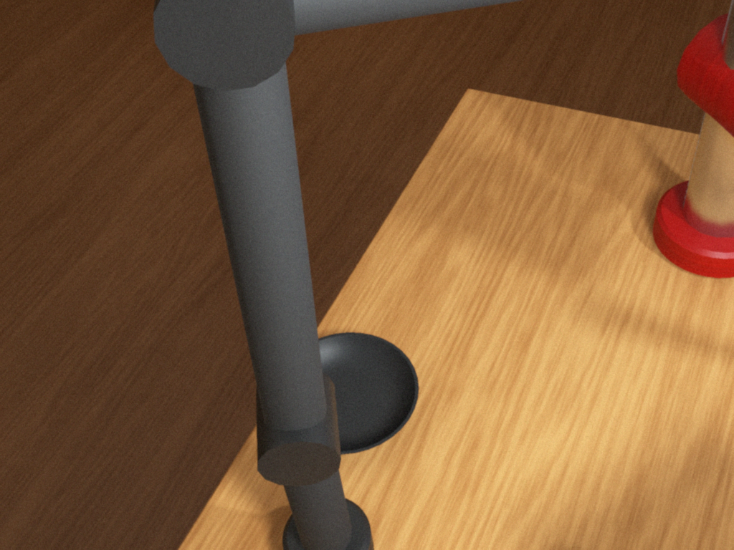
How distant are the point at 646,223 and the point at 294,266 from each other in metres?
0.578

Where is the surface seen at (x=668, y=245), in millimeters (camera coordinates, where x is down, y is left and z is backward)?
(-29, -292, -868)

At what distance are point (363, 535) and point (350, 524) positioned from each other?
1.3 cm

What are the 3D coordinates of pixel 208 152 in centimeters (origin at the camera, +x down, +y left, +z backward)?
(-5.4, 7.0, -39.4)

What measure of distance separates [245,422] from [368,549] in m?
1.155

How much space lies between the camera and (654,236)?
0.897 metres

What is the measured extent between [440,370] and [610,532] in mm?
205

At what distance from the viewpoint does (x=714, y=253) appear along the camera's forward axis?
83.9 cm

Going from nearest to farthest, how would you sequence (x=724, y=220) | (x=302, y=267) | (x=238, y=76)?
(x=238, y=76), (x=302, y=267), (x=724, y=220)

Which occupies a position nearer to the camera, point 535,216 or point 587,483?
point 587,483

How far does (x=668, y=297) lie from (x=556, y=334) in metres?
0.117

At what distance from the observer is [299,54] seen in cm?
266.8

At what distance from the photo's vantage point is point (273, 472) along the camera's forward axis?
21.92 inches

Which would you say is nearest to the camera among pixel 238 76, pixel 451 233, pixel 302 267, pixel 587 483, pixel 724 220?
pixel 238 76

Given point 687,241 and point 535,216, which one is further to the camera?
point 535,216

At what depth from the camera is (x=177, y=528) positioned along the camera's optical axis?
1.654 meters

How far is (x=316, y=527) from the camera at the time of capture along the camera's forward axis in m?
0.633

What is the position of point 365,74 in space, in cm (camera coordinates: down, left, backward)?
(-57.5, 0.5, -256.7)

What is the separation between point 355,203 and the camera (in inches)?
86.81

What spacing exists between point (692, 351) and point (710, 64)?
25.2cm

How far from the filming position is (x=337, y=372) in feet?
2.697

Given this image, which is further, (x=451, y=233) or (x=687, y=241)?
(x=451, y=233)

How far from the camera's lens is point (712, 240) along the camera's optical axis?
0.848m
